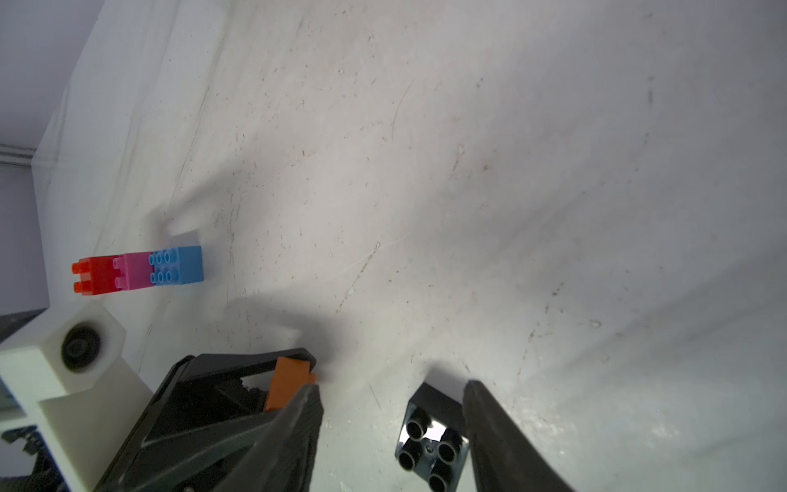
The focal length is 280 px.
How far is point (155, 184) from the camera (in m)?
0.300
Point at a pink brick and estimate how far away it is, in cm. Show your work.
Location: (132, 263)
Endpoints: (131, 253), (136, 288)
Size in the image = sqrt((136 - 131)^2 + (288 - 253)^2) = 35 px
Real size ≈ 3.0 cm
Depth = focal length * real size / size in the image = 280 * 3.0 / 35 = 24.0 cm
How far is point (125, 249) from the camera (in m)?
0.347
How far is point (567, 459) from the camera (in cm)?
12.0
